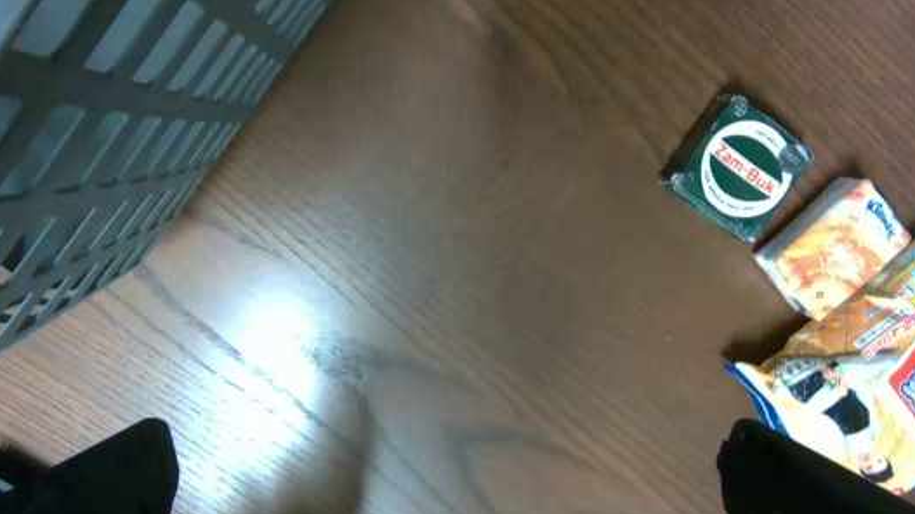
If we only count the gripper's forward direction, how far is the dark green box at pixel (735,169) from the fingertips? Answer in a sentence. Only counting the approach direction, the dark green box is forward of the fingertip plane by 24.6cm.
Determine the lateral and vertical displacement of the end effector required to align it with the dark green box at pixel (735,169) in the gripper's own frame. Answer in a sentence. The alignment correction needed for the dark green box at pixel (735,169) in the end effector's frame is 17.0cm to the right and 2.7cm down.
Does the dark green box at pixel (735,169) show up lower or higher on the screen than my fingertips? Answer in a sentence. In the picture, the dark green box at pixel (735,169) appears higher than the fingertips.
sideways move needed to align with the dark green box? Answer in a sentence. The side offset from the fingertips to the dark green box works out to 17.0cm to the right.
